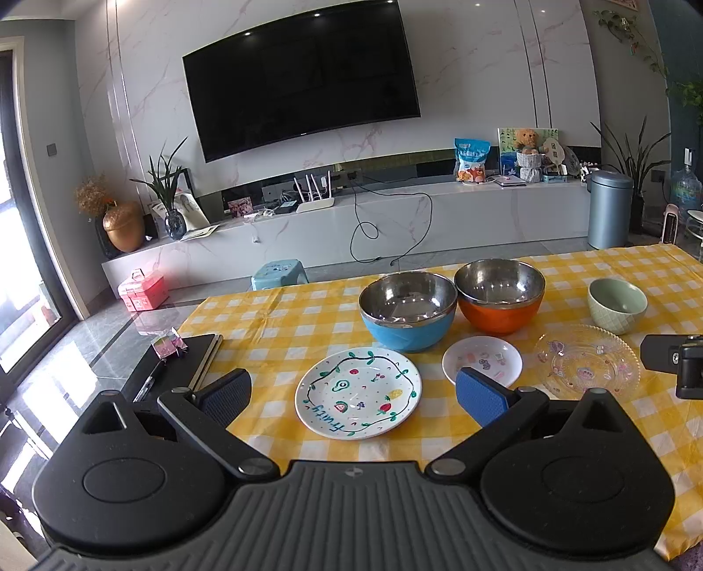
Estimate the distance from the camera to the fruit plate seen at (358, 392).
[A] 0.38 metres
[B] 1.15 metres
[C] 0.66 metres
[A]

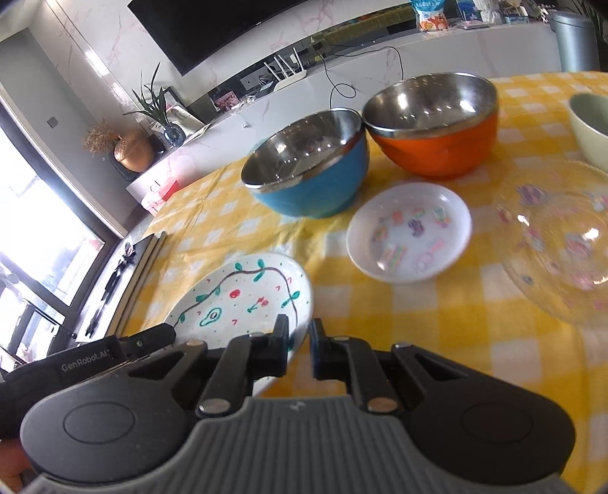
Estimate the distance from the camera to the small white sticker plate seen at (408, 232).
[A] 0.41 metres
[B] 0.77 metres
[C] 1.45 metres
[D] 0.21 metres
[D]

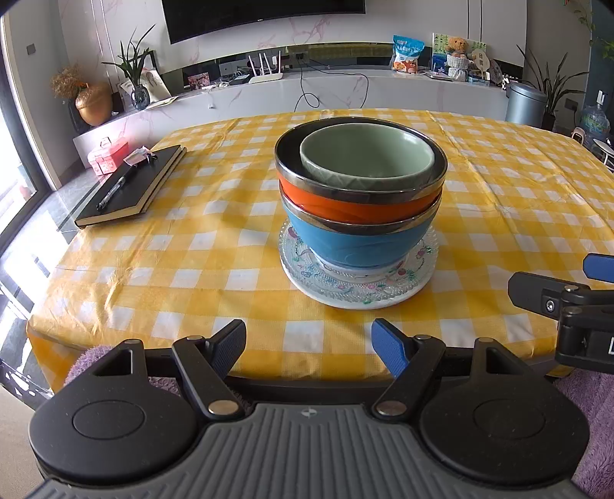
Estimate the distance from the camera to pixel (67, 266).
[A] 0.31 metres
[B] 0.18 metres
[A]

